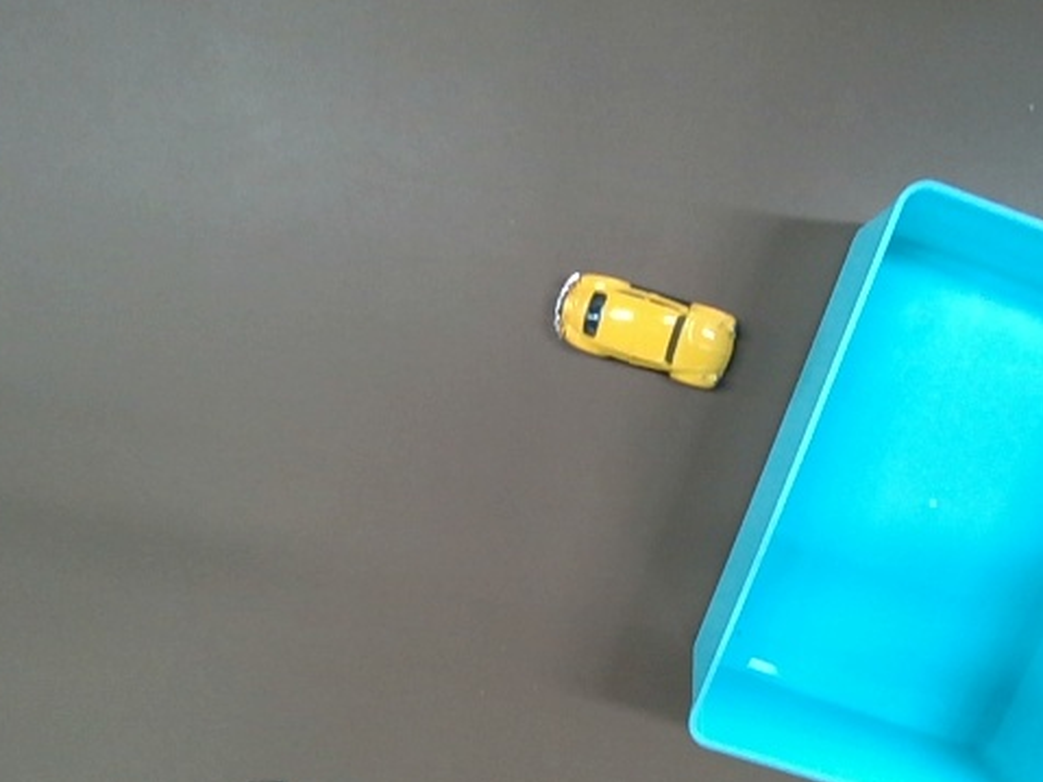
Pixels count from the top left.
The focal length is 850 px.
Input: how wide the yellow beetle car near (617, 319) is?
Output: 4.4 cm
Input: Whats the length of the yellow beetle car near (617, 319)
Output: 10.8 cm
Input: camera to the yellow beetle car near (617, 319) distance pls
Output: 49.6 cm
